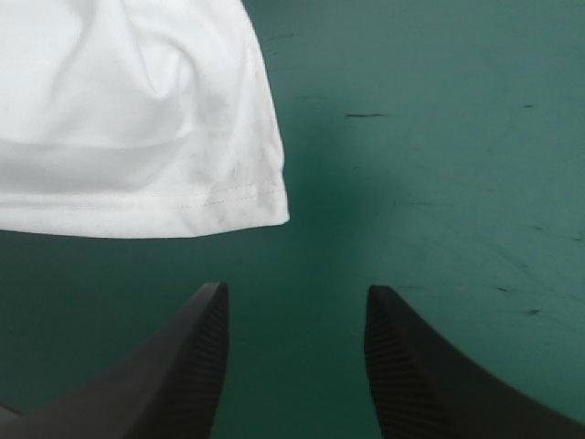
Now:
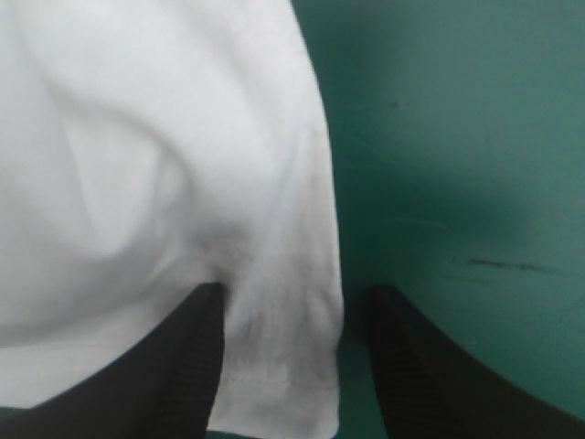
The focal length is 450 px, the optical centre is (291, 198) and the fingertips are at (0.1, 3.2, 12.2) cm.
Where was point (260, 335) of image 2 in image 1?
[239, 173]
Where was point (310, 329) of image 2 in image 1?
[266, 161]
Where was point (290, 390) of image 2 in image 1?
[258, 198]
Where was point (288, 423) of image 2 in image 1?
[259, 216]
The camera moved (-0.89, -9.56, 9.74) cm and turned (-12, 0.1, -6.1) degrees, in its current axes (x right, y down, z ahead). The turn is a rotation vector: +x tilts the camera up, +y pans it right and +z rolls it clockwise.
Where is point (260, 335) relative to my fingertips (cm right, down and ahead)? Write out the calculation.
Match in image 1: (239, 173)
Lens distortion: small
With the camera's turn undone = (239, 173) rotated by (12, -0.1, 6.1) degrees = (245, 70)
Shift in y = 70 - 335 = -265 px
Pixels from centre = 70 - 198 = -128 px
Depth = (focal length * move down - pixels from centre * move ahead) / shift = (450 * (-9.56) - (-128) * 9.74) / (-265) = (-4302 - (-1246.72)) / (-265) = -3055.28 / (-265) = 11.5 cm
Right of the camera = (x - centre x) * depth / focal length = (260 - 291) * 11.5 / 450 = -0.8 cm
Down from the camera = (y - centre y) * depth / focal length = (335 - 198) * 11.5 / 450 = 3.5 cm
Offset = (right, down, depth) - fingertips = (-0.8, 3.5, 11.5) - (0.1, 3.2, 12.2) = (-0.9, 0.3, -0.7) cm
Between the fingers? yes
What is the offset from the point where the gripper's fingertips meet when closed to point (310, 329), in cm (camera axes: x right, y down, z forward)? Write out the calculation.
Match in image 1: (266, 161)
Lens distortion: small
With the camera's turn undone = (266, 161) rotated by (12, -0.1, 6.1) degrees = (274, 61)
Shift in y = 61 - 329 = -268 px
Pixels from centre = 61 - 198 = -137 px
Depth = (focal length * move down - pixels from centre * move ahead) / shift = (450 * (-9.56) - (-137) * 9.74) / (-268) = (-4302 - (-1334.38)) / (-268) = -2967.62 / (-268) = 11.1 cm
Right of the camera = (x - centre x) * depth / focal length = (310 - 291) * 11.1 / 450 = 0.5 cm
Down from the camera = (y - centre y) * depth / focal length = (329 - 198) * 11.1 / 450 = 3.2 cm
Offset = (right, down, depth) - fingertips = (0.5, 3.2, 11.1) - (0.1, 3.2, 12.2) = (0.4, 0.0, -1.1) cm
Between the fingers? yes
